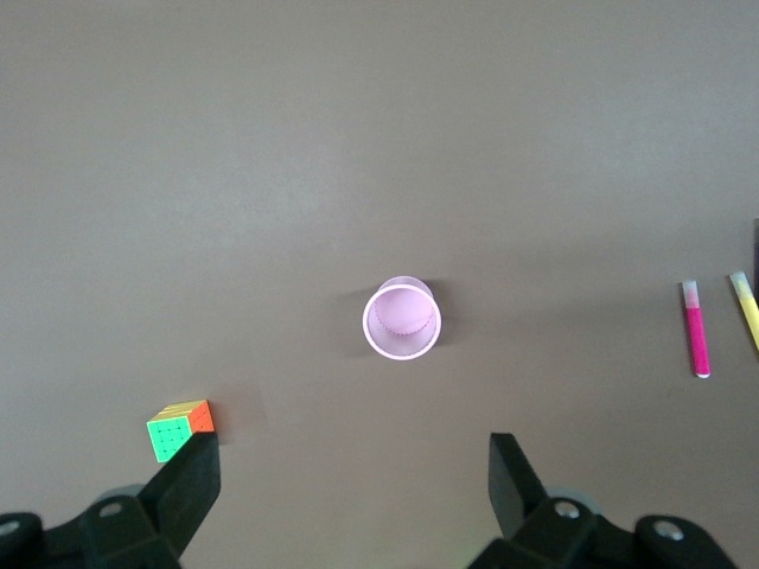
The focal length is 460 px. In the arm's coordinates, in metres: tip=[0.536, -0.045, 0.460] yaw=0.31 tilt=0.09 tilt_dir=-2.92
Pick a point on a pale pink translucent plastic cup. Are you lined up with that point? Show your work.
Pale pink translucent plastic cup: pixel (401, 314)
Where the gripper would land: (407, 309)
Gap right in the image: about -0.008 m
Gap up in the image: about -0.007 m
Image right, in the arm's axes = (cos(yaw), sin(yaw)) = (cos(0.31), sin(0.31)) = (0.952, 0.305)
Image up, in the arm's axes = (-sin(yaw), cos(yaw)) = (-0.305, 0.952)
Move = gap right * image right + gap up * image up = -0.008 * (0.952, 0.305) + (-0.007) * (-0.305, 0.952) = (-0.005, -0.009) m
Target = tip + move = (0.536, -0.045) + (-0.005, -0.009) = (0.531, -0.054) m
Distance to move = sqrt((-0.005)^2 + (-0.009)^2) = 0.010 m
Lined up (within 0.02 m)? 0.010 < 0.02, so yes
